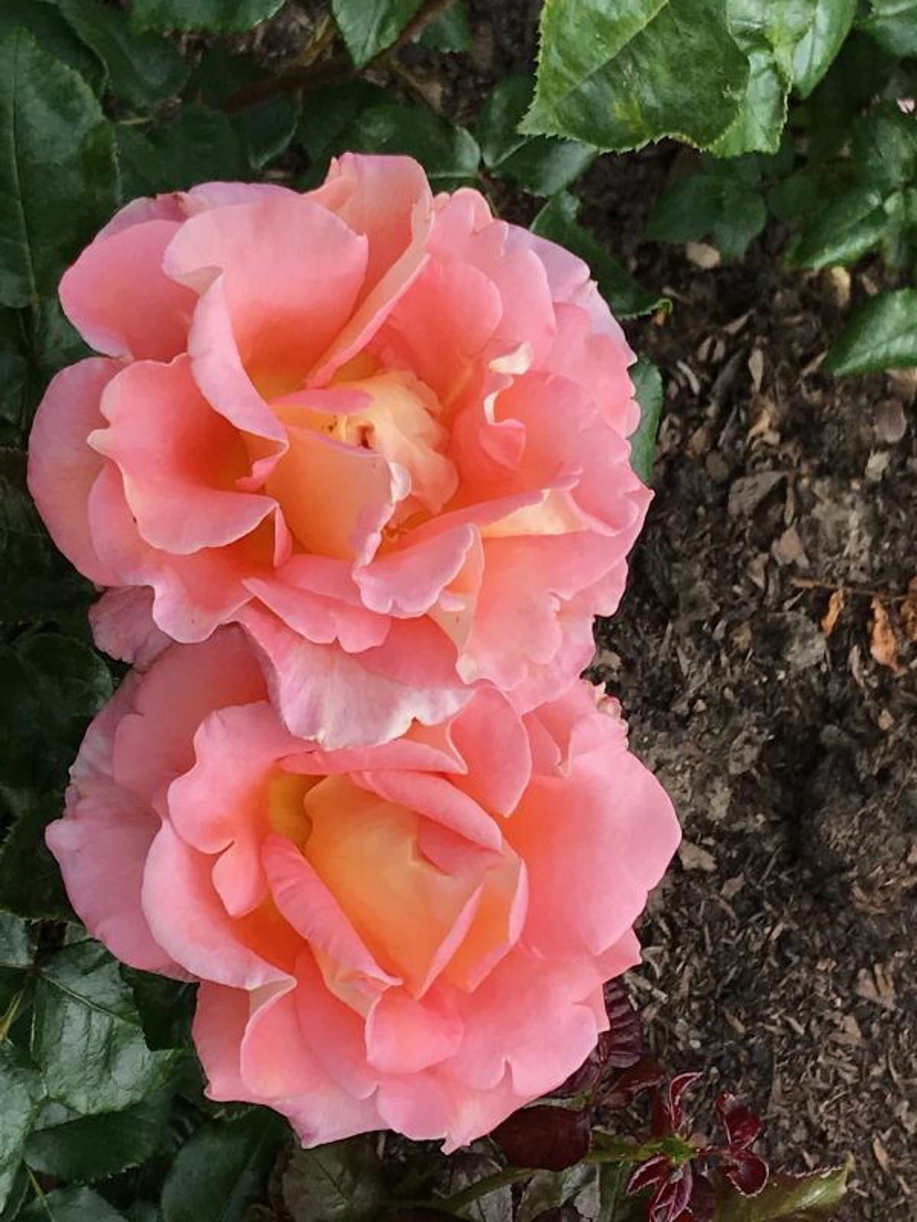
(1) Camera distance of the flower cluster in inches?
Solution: 12.3 inches.
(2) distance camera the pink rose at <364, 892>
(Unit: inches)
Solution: 13.2 inches.
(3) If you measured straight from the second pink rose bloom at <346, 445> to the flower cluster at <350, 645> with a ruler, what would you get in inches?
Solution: 1.2 inches.
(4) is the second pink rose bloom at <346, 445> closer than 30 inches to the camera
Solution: Yes.
